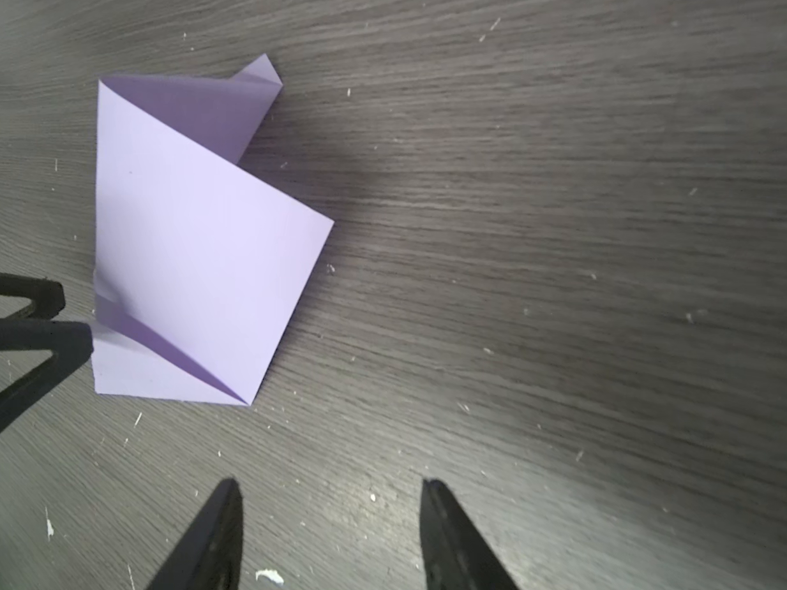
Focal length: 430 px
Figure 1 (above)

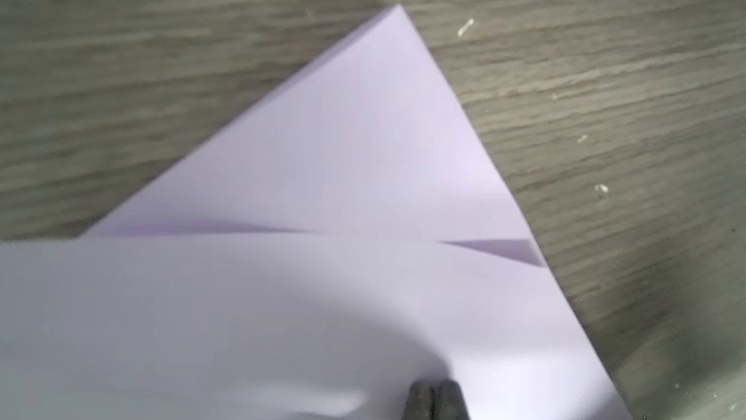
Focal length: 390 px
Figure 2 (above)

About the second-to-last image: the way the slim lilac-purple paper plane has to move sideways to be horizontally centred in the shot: right.
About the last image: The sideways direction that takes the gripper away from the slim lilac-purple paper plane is right.
